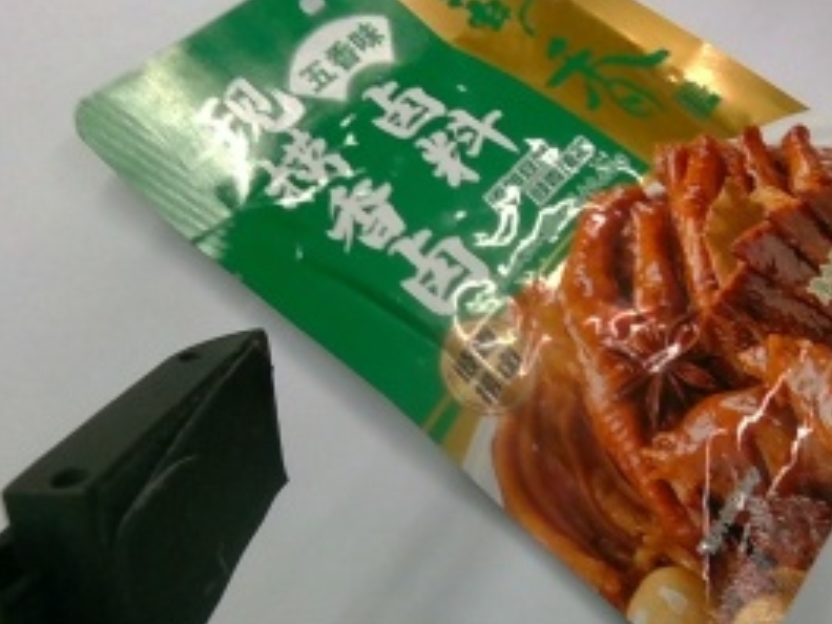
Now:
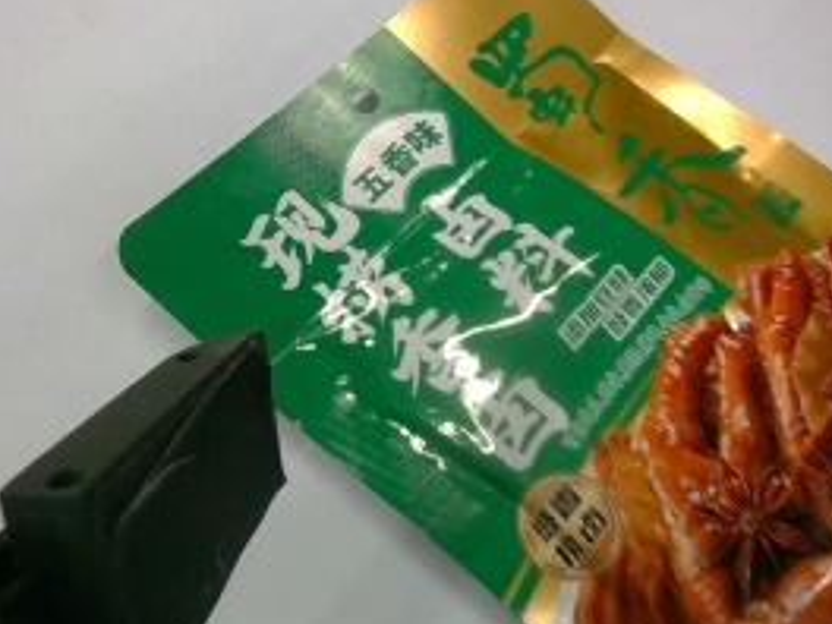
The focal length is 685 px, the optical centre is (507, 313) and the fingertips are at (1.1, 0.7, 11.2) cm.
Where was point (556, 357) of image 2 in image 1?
[480, 219]
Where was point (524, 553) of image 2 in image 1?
[445, 390]
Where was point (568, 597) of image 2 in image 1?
[486, 431]
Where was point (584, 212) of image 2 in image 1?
[513, 100]
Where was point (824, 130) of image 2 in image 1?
[748, 36]
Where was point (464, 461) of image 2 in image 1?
[390, 308]
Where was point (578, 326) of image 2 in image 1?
[502, 193]
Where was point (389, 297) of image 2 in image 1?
[329, 173]
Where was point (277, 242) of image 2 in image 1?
[226, 122]
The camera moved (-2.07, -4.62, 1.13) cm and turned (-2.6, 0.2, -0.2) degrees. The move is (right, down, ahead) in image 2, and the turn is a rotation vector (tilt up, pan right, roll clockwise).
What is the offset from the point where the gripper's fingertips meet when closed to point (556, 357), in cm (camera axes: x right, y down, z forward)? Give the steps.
Match in image 1: (480, 219)
Lens distortion: small
Without the rotation = (480, 219) rotated by (2.6, -0.2, 0.2) degrees = (478, 187)
Parallax in y = 187 - 357 = -170 px
Pixels from centre = 187 - 313 = -126 px
Depth = (focal length * move down - pixels from centre * move ahead) / parallax = (685 * (-4.62) - (-126) * 1.13) / (-170) = (-3164.7 - (-142.38)) / (-170) = -3022.32 / (-170) = 17.8 cm
Right of the camera = (x - centre x) * depth / focal length = (556 - 507) * 17.8 / 685 = 1.3 cm
Down from the camera = (y - centre y) * depth / focal length = (357 - 313) * 17.8 / 685 = 1.1 cm
From the fingertips = (right, down, depth) - fingertips = (1.3, 1.1, 17.8) - (1.1, 0.7, 11.2) = (0.2, 0.4, 6.6) cm
Would closing now pinch that exact spot? no
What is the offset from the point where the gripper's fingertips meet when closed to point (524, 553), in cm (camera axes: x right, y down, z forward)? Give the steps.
Match in image 1: (445, 390)
Lens distortion: small
Without the rotation = (445, 390) rotated by (2.6, -0.2, 0.2) degrees = (443, 358)
Parallax in y = 358 - 553 = -195 px
Pixels from centre = 358 - 313 = 45 px
Depth = (focal length * move down - pixels from centre * move ahead) / parallax = (685 * (-4.62) - 45 * 1.13) / (-195) = (-3164.7 - 50.85) / (-195) = -3215.55 / (-195) = 16.5 cm
Right of the camera = (x - centre x) * depth / focal length = (524 - 507) * 16.5 / 685 = 0.4 cm
Down from the camera = (y - centre y) * depth / focal length = (553 - 313) * 16.5 / 685 = 5.8 cm
From the fingertips = (right, down, depth) - fingertips = (0.4, 5.8, 16.5) - (1.1, 0.7, 11.2) = (-0.7, 5.1, 5.3) cm
Would closing now pinch that exact spot? no
